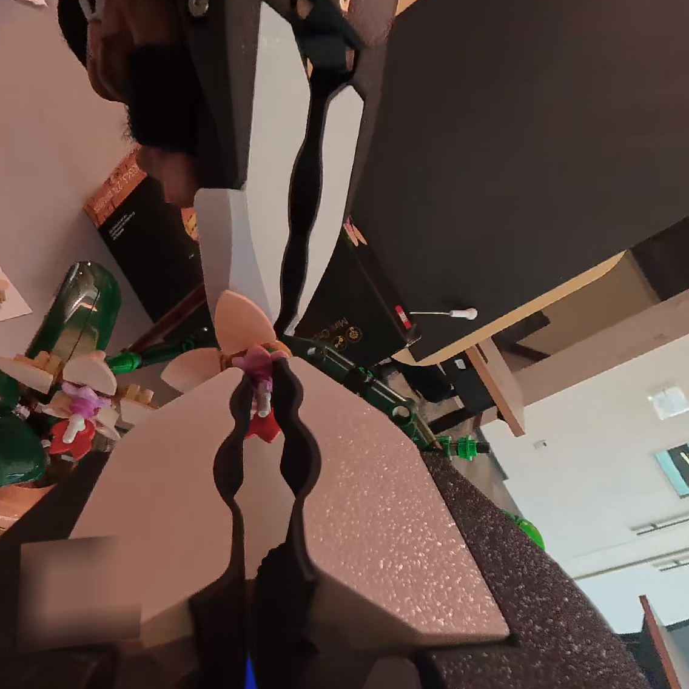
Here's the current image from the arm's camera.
- What distance is point 128,459 from the camera at?
Options: 12.7 centimetres | 8.4 centimetres | 5.6 centimetres
- 8.4 centimetres
- Let me know how far beyond point 197,568 point 147,162 sits along the viewing direction.
Options: 8.8 centimetres | 6.1 centimetres
- 8.8 centimetres
- Let me know the depth of point 554,444.
Options: 464.5 centimetres | 706.7 centimetres | 305.3 centimetres | 1075.1 centimetres
- 464.5 centimetres
